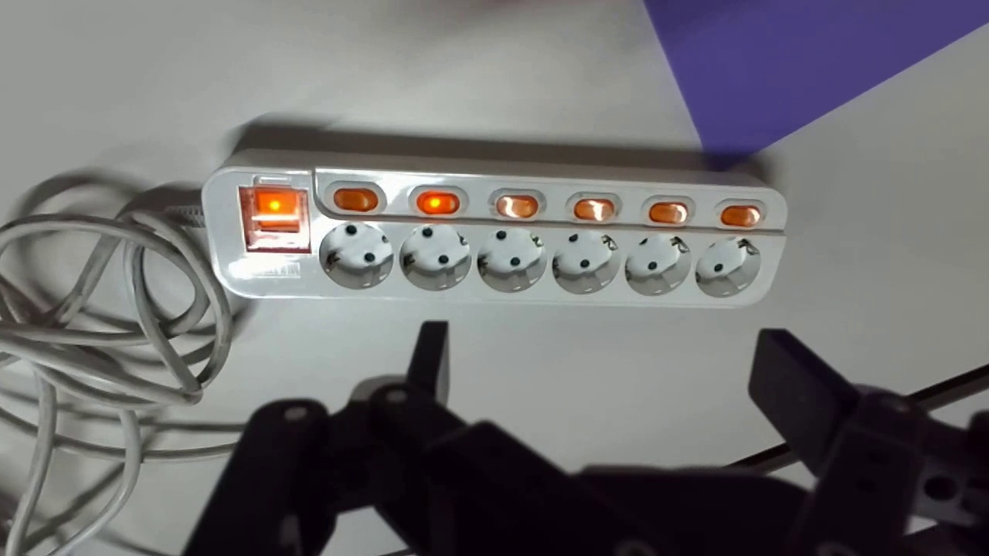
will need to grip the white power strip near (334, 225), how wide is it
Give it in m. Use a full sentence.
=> Side to side, the width of the white power strip near (334, 225) is about 0.077 m.
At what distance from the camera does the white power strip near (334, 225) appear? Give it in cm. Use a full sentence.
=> The distance between the lens and the white power strip near (334, 225) is 29.4 cm.
